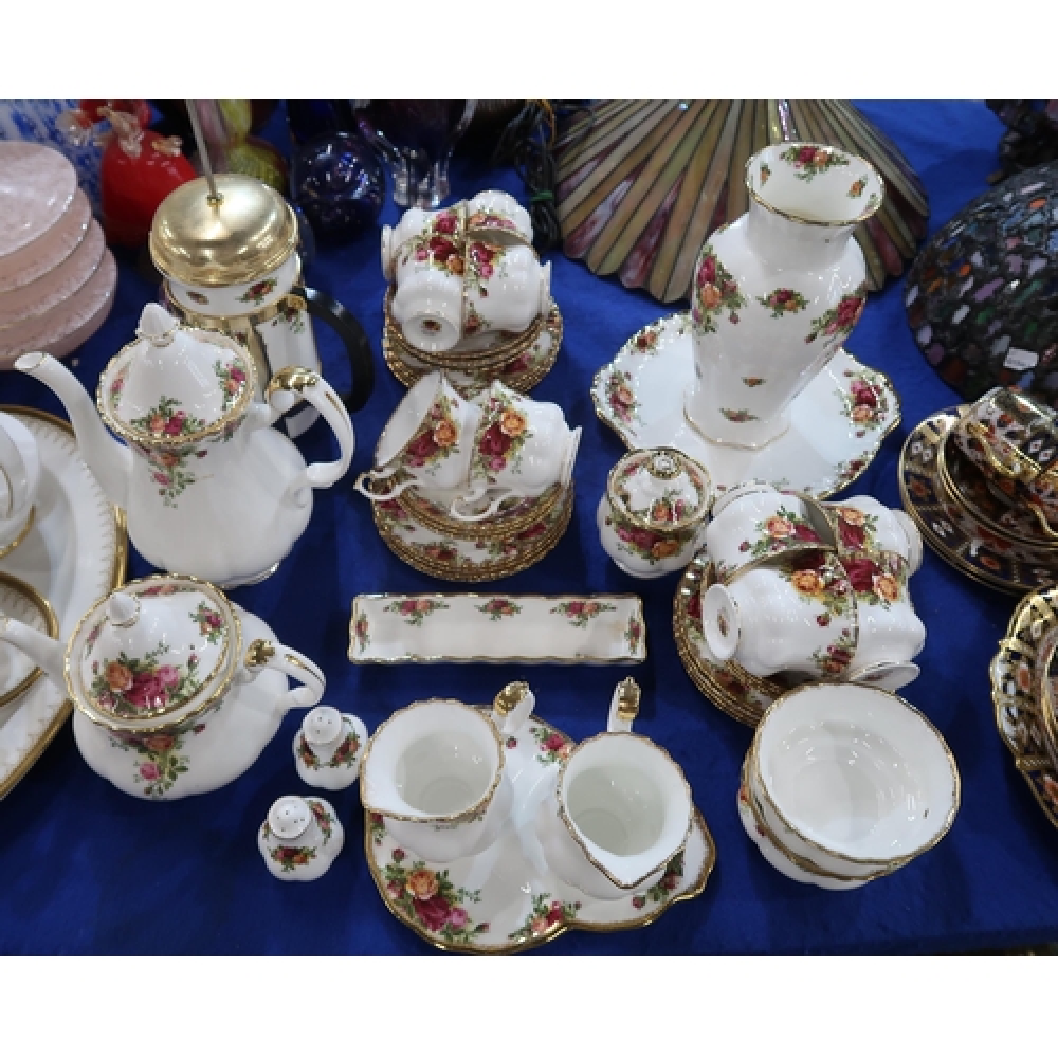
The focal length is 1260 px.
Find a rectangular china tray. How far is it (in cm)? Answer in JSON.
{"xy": [498, 629], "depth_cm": 92.3}
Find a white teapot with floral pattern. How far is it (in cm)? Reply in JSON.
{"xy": [197, 449], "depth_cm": 78.8}
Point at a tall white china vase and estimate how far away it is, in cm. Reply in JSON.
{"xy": [777, 290], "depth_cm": 85.8}
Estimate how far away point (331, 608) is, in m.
0.944
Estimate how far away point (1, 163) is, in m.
0.997
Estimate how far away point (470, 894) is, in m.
0.812
